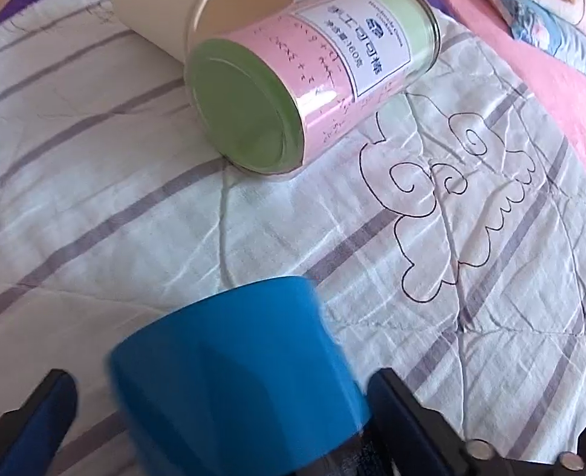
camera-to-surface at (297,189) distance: 16.9 centimeters
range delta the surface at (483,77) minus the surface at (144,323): 13.1 centimeters
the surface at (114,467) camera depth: 10.1 centimeters
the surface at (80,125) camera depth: 16.2 centimeters
